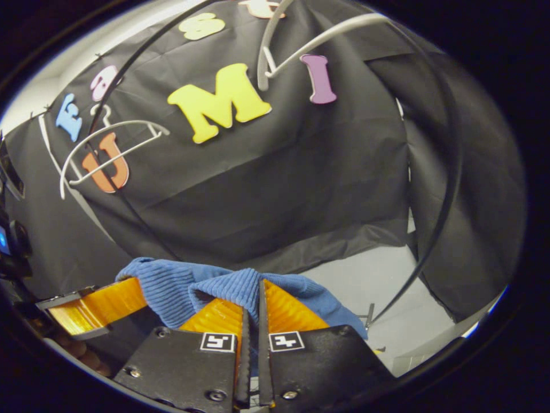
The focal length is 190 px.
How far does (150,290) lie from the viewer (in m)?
0.110

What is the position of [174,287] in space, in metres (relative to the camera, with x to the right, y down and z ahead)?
(-0.082, 0.077, 0.122)

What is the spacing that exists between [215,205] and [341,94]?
823 millimetres

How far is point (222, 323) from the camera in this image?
75 millimetres

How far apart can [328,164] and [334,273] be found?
88.8cm

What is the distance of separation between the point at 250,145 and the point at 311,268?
1040 millimetres

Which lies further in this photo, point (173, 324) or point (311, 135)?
point (311, 135)

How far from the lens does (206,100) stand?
579mm

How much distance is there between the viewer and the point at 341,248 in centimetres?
121.6

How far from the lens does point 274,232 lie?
40.07 inches

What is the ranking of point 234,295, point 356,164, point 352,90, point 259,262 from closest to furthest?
point 234,295 < point 352,90 < point 356,164 < point 259,262

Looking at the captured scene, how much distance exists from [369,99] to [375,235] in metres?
0.979

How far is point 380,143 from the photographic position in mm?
726

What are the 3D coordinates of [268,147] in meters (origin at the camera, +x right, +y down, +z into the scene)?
(-0.023, -0.284, 0.744)

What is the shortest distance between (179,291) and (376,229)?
128.1 centimetres

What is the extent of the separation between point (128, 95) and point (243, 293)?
2.805ft

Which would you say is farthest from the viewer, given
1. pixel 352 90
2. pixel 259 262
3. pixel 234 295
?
pixel 259 262

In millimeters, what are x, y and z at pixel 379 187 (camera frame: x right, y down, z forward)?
(582, -118, 891)

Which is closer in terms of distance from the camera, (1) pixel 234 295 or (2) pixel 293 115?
(1) pixel 234 295

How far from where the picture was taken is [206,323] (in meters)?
0.072

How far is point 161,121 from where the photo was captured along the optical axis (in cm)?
56.9

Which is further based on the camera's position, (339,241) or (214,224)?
(339,241)

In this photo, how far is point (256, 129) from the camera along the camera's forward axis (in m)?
0.694
